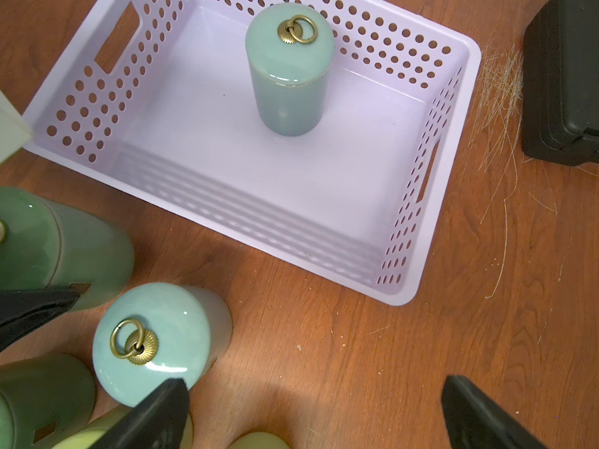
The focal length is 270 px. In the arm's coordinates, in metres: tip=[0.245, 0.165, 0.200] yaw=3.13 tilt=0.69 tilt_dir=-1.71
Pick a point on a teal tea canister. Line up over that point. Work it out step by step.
Teal tea canister: at (290, 44)
Going straight down, the gripper lands at: (300, 335)
Gap right in the picture ≈ -0.017 m
Gap up in the picture ≈ 0.229 m
Picture right, in the arm's axes = (cos(yaw), sin(yaw)) = (cos(3.13), sin(3.13)) = (-1.000, 0.012)
Picture up, in the arm's axes = (-sin(yaw), cos(yaw)) = (-0.012, -1.000)
Move = gap right × picture right + gap up × picture up = -0.017 × (-1.000, 0.012) + 0.229 × (-0.012, -1.000) = (0.014, -0.229) m
Goal = tip + move = (0.245, 0.165) + (0.014, -0.229) = (0.259, -0.064) m
Distance to move = √(0.014² + (-0.229)²) = 0.229 m
Already lined up (within 0.02 m)? 0.229 ≥ 0.02, so no
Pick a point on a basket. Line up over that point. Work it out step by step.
Basket: at (331, 198)
Going straight down, the gripper lands at: (300, 335)
Gap right in the picture ≈ 0.031 m
Gap up in the picture ≈ 0.137 m
Picture right, in the arm's axes = (cos(yaw), sin(yaw)) = (cos(3.13), sin(3.13)) = (-1.000, 0.012)
Picture up, in the arm's axes = (-sin(yaw), cos(yaw)) = (-0.012, -1.000)
Move = gap right × picture right + gap up × picture up = 0.031 × (-1.000, 0.012) + 0.137 × (-0.012, -1.000) = (-0.033, -0.137) m
Goal = tip + move = (0.245, 0.165) + (-0.033, -0.137) = (0.212, 0.028) m
Distance to move = √((-0.033)² + (-0.137)²) = 0.141 m
Already lined up (within 0.02 m)? 0.141 ≥ 0.02, so no
